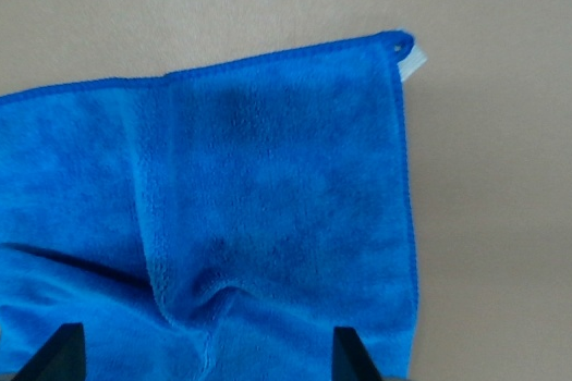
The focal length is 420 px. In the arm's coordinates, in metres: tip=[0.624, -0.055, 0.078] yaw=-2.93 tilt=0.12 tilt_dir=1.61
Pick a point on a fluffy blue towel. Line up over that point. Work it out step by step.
Fluffy blue towel: at (211, 216)
Spot straight below the gripper: (222, 253)
Offset right in the picture ≈ -0.006 m
Offset up in the picture ≈ 0.023 m
Picture right, in the arm's axes = (cos(yaw), sin(yaw)) = (cos(-2.93), sin(-2.93)) = (-0.978, -0.210)
Picture up, in the arm's axes = (-sin(yaw), cos(yaw)) = (0.210, -0.978)
Move = offset right · picture right + offset up · picture up = -0.006 · (-0.978, -0.210) + 0.023 · (0.210, -0.978) = (0.011, -0.021) m
New position = tip + move = (0.624, -0.055) + (0.011, -0.021) = (0.635, -0.076) m
Length of the move = √(0.011² + (-0.021)²) = 0.024 m
Already lined up (within 0.02 m)? 0.024 ≥ 0.02, so no
